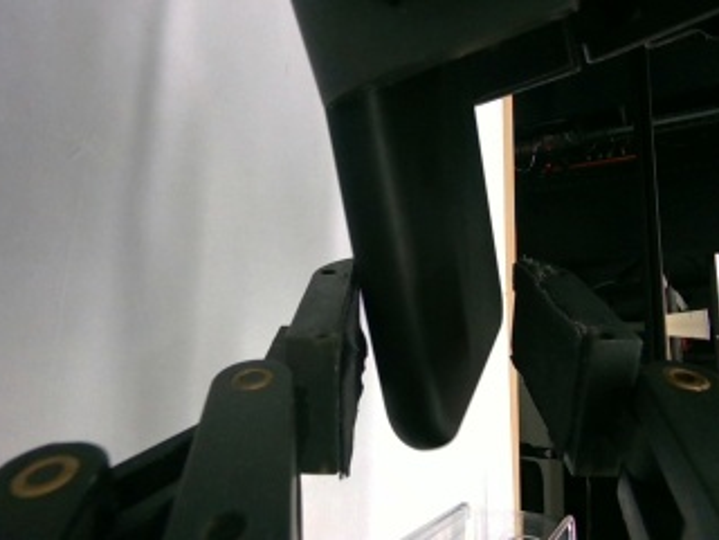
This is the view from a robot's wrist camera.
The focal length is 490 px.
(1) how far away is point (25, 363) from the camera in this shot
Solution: 133 mm
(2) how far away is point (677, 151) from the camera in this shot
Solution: 1771 mm
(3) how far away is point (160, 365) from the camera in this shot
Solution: 163 mm
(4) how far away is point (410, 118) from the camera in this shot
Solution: 91 mm
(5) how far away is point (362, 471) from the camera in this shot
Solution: 247 mm
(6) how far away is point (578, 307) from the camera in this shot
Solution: 76 mm
